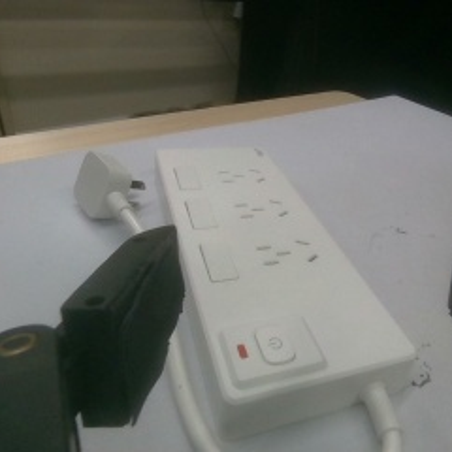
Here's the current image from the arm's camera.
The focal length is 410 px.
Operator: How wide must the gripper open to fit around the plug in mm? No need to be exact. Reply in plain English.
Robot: The breadth of the plug is about 38 millimeters.
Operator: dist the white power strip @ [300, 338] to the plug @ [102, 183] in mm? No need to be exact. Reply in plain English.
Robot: The segment joining the white power strip @ [300, 338] and the plug @ [102, 183] has a length of 159 millimeters.
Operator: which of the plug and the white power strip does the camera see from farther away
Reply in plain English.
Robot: Between the plug and the white power strip, the one lying at greater depth is the plug.
